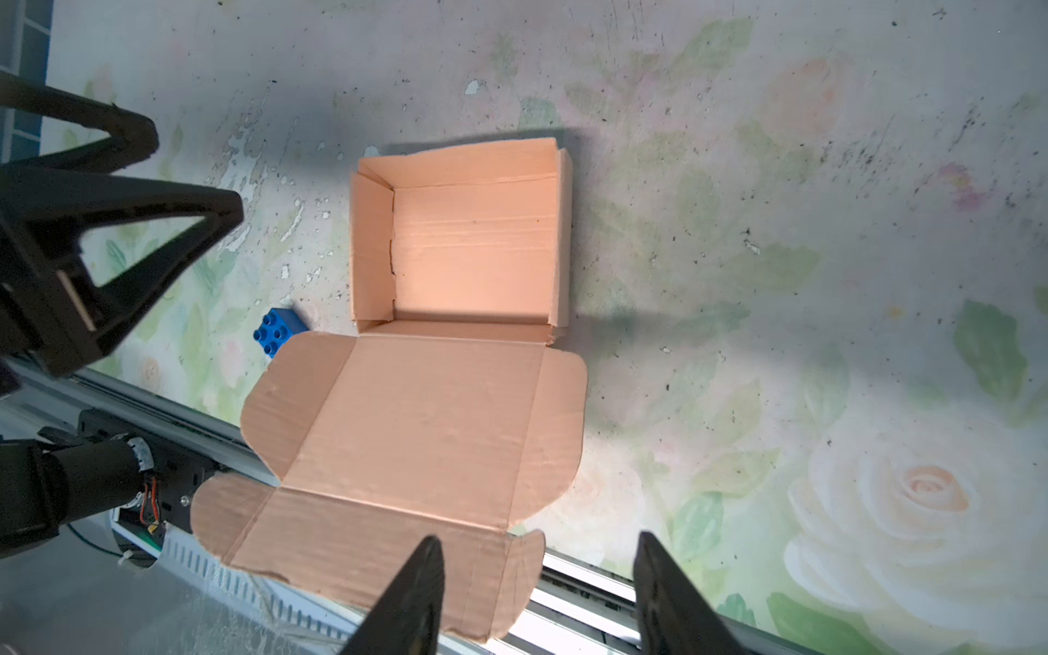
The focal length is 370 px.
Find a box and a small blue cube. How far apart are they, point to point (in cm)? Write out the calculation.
Box: at (412, 428), depth ≈ 21.2 cm
Small blue cube: at (281, 323), depth ≈ 31.6 cm
Offset in the image plane ≈ 15.9 cm
Depth offset = 31.6 − 21.2 = 10.4 cm
Total distance = √(offset in the image plane² + depth offset²) = √(15.9² + 10.4²) = 19.0 cm
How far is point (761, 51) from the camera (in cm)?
22.9
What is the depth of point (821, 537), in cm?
22.4
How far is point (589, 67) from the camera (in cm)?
25.9
